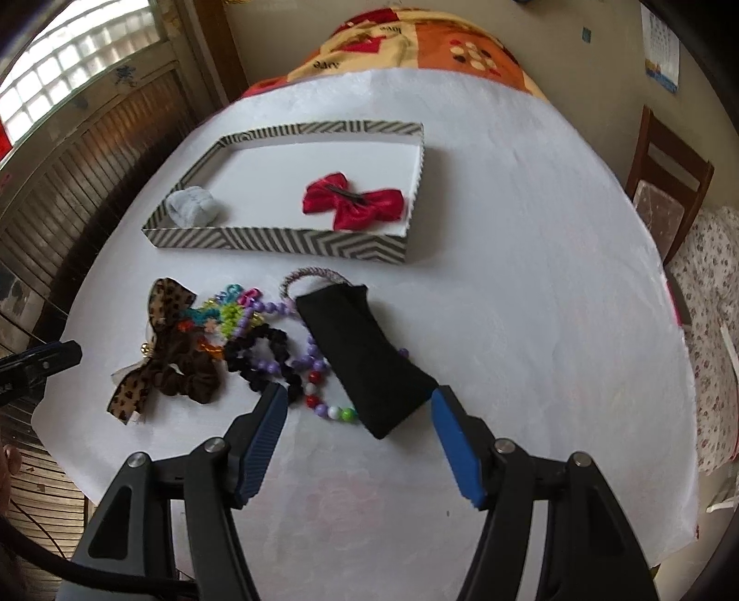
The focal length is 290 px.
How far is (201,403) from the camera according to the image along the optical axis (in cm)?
20.0

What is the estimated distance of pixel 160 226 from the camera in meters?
0.300

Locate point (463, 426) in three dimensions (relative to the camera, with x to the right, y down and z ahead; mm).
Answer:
(34, 35, 80)

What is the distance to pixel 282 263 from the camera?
257 mm

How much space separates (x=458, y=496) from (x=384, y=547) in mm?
60

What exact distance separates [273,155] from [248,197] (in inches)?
4.08

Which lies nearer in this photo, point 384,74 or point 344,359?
point 344,359

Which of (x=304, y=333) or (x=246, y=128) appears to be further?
(x=246, y=128)

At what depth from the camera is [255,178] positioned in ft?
1.101

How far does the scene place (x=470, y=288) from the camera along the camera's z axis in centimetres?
22.4

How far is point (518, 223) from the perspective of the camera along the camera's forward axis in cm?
25.4

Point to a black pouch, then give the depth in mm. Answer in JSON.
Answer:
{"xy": [365, 361], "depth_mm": 167}

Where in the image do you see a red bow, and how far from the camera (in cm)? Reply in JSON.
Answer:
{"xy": [354, 204], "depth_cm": 26.4}

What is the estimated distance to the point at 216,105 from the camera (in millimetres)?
612

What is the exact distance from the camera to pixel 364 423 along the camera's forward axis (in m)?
0.158

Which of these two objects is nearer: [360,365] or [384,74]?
[360,365]

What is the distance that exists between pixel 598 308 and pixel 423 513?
0.788 ft

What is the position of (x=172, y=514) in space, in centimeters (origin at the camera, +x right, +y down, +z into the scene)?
(-15.4, 16.6, 15.4)

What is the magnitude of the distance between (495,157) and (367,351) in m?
0.337
